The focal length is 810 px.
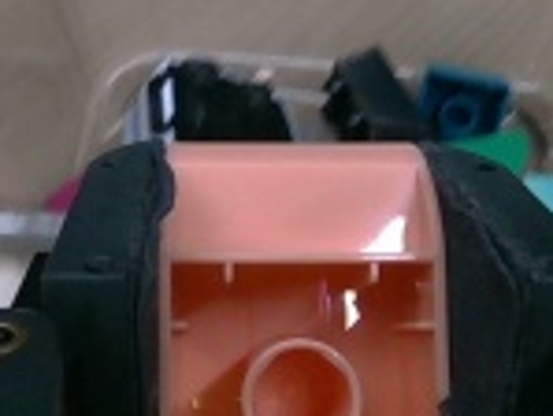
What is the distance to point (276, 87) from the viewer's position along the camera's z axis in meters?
0.339

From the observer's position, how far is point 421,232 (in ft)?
0.313

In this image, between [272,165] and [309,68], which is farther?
[309,68]

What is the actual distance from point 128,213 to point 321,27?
267mm

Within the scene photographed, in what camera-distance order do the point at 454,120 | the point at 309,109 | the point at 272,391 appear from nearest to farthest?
the point at 272,391 → the point at 454,120 → the point at 309,109

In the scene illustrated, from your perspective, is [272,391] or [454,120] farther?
[454,120]

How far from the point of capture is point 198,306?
94mm

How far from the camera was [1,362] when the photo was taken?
0.218ft

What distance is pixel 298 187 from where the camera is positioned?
9.7 centimetres

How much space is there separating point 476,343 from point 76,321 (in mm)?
41

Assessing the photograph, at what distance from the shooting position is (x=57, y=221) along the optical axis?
0.170 metres

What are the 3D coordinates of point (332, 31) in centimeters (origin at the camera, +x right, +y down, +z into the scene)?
(2.3, -7.5, 33.9)

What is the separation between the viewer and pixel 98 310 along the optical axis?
7.5 centimetres

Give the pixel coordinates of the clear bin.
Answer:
[365, 5]

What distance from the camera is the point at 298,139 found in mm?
327

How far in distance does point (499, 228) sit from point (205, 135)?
0.193 meters

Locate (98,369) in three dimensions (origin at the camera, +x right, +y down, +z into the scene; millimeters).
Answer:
(-17, 15, 76)

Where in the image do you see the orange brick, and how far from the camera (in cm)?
[302,377], 9.4 cm
